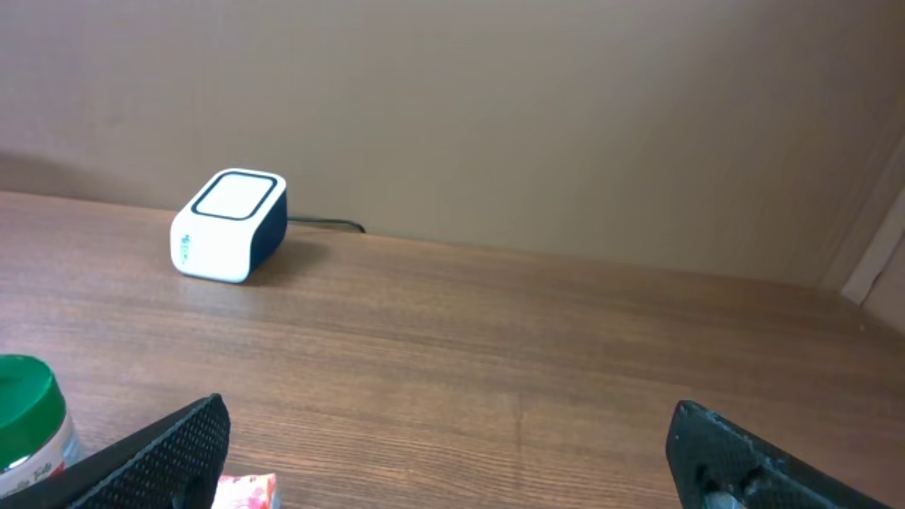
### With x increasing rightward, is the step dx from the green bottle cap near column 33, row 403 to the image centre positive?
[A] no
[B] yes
B

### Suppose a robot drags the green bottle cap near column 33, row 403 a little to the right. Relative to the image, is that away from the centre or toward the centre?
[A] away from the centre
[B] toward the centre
B

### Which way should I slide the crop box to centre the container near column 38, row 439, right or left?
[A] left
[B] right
A

